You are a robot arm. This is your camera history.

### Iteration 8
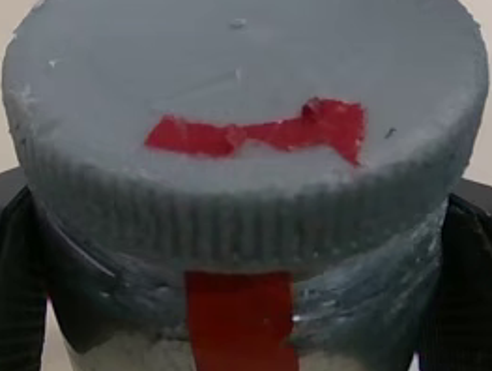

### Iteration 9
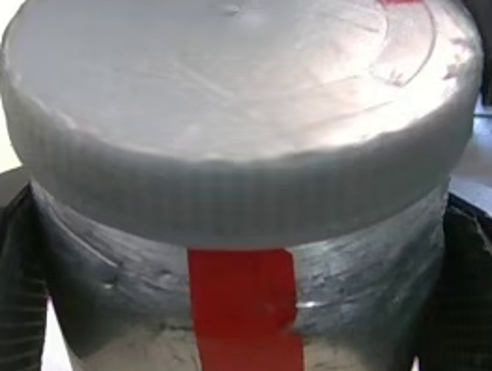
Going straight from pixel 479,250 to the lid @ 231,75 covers 0.031 metres.
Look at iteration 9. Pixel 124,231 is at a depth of 0.063 metres.
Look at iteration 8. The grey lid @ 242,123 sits 0.063 metres from the camera.
